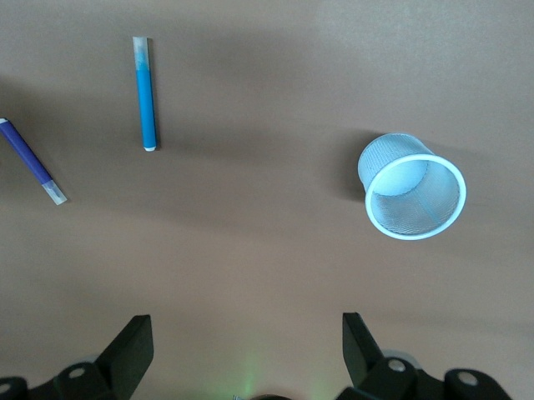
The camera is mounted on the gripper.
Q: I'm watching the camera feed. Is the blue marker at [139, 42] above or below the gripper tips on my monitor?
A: above
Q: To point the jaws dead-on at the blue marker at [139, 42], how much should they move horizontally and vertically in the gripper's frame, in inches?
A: 5.2 inches to the left / 8.4 inches up
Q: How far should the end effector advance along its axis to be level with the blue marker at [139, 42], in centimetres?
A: 22.2 centimetres
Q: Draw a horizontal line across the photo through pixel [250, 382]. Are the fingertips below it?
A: no
